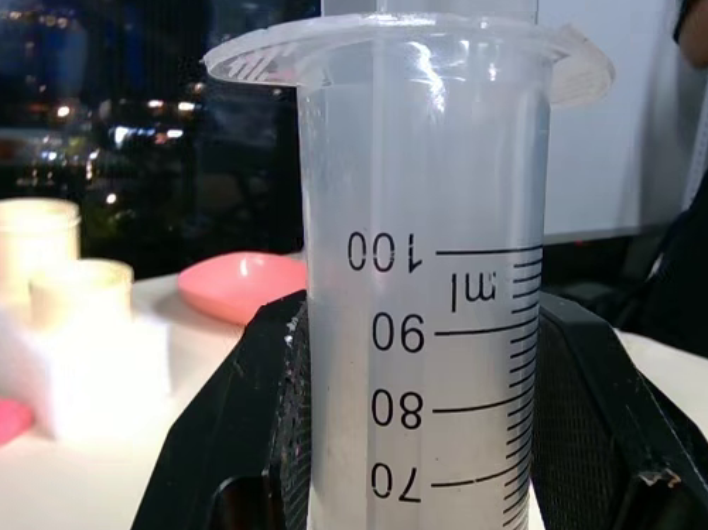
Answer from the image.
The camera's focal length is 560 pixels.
The distance from the camera to the shallow pink bowl at pixel (239, 286) is 58 centimetres.
Going straight from the shallow pink bowl at pixel (239, 286) to pixel (484, 62) covers 53 centimetres.
From the lens, pixel (315, 287) is about 8 centimetres away.
Relative to the camera, pixel (484, 62) sits at a depth of 7 centimetres.
From the lens, pixel (358, 209) is about 7 centimetres away.
